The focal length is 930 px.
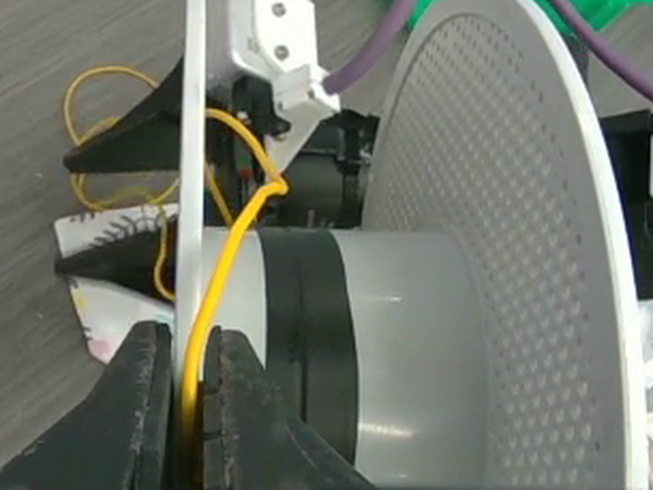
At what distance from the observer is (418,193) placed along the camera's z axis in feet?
0.769

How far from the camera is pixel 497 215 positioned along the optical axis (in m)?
0.193

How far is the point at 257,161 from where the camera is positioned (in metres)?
0.370

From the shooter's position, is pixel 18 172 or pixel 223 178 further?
pixel 18 172

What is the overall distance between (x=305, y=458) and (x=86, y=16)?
558mm

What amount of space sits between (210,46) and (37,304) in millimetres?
231

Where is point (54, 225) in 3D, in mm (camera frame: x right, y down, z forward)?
(-161, -11, 529)

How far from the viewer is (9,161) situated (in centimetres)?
53.3

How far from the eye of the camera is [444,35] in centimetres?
21.7

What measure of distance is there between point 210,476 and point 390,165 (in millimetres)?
173

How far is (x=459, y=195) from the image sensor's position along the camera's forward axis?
0.695 feet

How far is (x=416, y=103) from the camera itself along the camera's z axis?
0.764 ft

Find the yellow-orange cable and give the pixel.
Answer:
(232, 242)

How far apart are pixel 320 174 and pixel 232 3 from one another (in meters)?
0.102

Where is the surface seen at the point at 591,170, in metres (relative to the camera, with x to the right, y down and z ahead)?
(0.042, -0.012, 0.157)

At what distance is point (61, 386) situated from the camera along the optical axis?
0.495 m
